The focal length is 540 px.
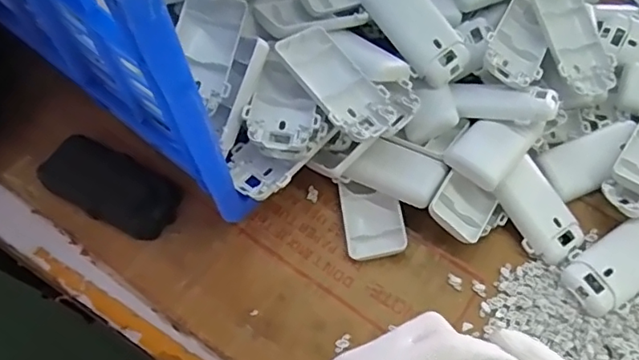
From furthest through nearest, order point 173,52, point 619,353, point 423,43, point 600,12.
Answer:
point 600,12 → point 423,43 → point 619,353 → point 173,52

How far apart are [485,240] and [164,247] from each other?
252 millimetres

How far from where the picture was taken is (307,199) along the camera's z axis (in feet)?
1.445

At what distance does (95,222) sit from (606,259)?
1.279 ft

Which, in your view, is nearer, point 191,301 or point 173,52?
point 173,52

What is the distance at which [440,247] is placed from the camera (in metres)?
0.417

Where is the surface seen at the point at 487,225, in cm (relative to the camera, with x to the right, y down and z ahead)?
(12.9, 3.5, 40.5)

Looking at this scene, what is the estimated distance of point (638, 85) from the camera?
43.3 cm

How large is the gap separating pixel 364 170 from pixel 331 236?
0.058 meters

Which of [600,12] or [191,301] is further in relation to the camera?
[600,12]

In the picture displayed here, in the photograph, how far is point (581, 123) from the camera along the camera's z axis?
1.457ft

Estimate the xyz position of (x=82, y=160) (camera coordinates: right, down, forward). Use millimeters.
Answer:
(-186, -15, 443)

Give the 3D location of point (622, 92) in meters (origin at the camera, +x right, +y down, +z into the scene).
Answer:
(0.255, -0.074, 0.439)

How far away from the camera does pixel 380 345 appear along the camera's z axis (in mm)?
266

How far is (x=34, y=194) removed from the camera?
1.498 feet

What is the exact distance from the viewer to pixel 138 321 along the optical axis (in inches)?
16.13

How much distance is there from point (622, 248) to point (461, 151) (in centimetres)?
13.7

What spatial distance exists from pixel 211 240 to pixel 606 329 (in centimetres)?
30.1

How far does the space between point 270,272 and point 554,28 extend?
0.987 feet

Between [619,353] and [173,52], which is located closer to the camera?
[173,52]

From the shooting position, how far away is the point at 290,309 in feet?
1.334

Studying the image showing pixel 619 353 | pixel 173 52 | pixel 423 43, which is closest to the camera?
pixel 173 52

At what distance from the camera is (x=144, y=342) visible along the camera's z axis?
0.404 meters
